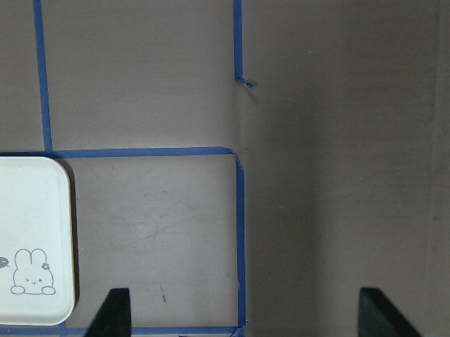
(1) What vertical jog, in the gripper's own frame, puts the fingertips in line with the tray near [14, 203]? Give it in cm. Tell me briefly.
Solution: It's 3.3cm down in the gripper's frame.
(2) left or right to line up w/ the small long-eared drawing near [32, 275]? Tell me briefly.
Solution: Pretty sure it's left.
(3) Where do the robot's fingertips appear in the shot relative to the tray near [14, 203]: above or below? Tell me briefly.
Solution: In the shot, the robot's fingertips are below the tray near [14, 203].
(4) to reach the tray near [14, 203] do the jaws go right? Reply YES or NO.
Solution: NO
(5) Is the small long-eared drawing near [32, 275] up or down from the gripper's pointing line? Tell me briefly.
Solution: Move the gripper down.
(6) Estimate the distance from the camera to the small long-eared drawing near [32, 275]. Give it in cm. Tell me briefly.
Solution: Estimated at 49.0cm.
